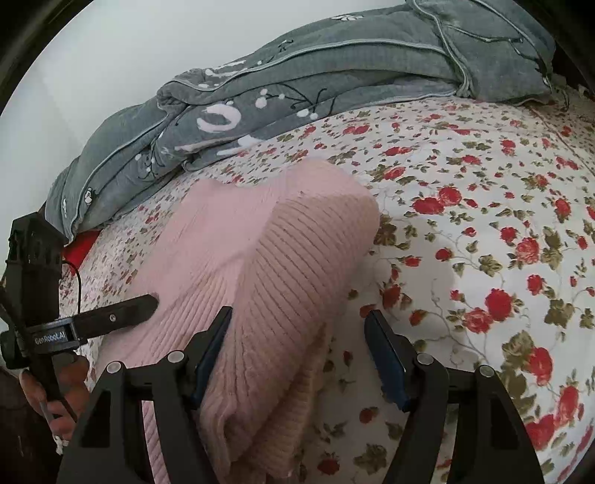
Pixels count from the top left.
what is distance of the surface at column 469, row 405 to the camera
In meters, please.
0.052
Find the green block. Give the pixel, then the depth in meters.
Green block not visible
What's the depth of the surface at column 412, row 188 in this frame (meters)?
0.165
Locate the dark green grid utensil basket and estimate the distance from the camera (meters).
Not in view
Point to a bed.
column 347, row 133
